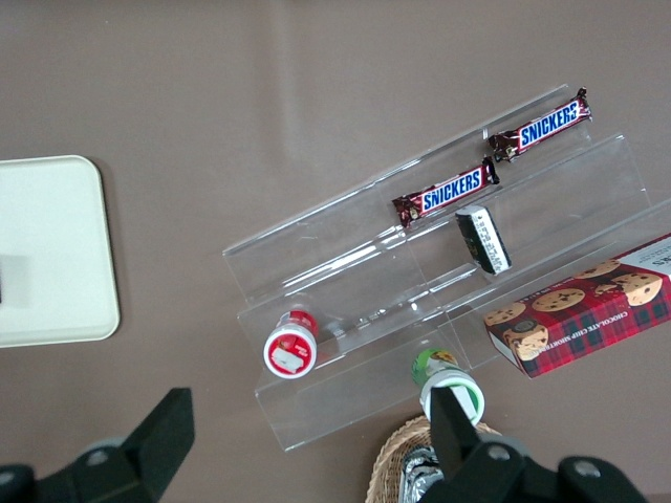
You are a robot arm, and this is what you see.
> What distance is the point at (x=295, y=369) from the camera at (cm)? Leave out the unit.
42.4
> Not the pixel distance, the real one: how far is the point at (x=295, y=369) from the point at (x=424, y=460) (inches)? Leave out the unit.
9.8
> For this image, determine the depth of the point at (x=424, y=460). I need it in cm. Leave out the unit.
54.6
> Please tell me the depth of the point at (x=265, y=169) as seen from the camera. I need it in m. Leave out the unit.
0.564
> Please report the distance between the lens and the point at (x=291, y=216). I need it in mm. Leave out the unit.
567
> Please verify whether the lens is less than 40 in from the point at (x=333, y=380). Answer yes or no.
yes
